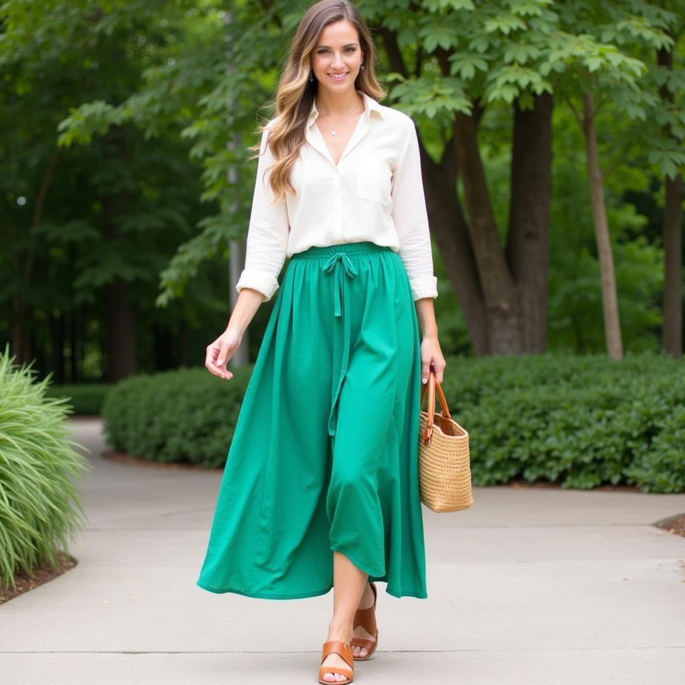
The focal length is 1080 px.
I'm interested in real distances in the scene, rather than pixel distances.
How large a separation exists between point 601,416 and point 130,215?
1712 centimetres

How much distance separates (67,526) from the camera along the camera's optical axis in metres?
5.56

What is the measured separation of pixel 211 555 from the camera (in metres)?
3.55

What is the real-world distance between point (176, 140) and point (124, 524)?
681 inches

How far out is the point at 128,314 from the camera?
85.8ft

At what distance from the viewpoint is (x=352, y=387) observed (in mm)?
3414

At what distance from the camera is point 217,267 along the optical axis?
1064 inches

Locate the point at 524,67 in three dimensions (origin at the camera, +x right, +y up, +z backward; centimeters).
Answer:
(130, 196, -771)

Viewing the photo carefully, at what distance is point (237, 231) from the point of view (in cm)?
1004

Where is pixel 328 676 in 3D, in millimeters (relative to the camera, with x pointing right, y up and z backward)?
(-42, -1022, -3309)

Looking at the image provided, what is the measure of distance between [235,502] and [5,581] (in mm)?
1794

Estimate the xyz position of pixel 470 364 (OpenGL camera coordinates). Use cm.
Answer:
(118, -21, -994)

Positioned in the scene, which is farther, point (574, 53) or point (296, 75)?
point (574, 53)

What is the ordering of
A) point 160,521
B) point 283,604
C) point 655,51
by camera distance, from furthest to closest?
point 655,51
point 160,521
point 283,604

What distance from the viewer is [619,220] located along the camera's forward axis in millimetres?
17234

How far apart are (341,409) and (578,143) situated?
13229mm

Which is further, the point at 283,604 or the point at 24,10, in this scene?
the point at 24,10

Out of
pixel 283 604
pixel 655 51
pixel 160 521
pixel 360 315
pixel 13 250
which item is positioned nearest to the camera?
pixel 360 315

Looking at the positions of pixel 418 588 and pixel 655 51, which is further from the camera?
pixel 655 51

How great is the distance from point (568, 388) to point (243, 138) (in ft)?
16.3

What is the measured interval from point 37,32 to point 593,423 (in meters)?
8.54

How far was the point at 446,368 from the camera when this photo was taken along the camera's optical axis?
9.81m

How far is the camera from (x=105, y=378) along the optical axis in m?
37.6
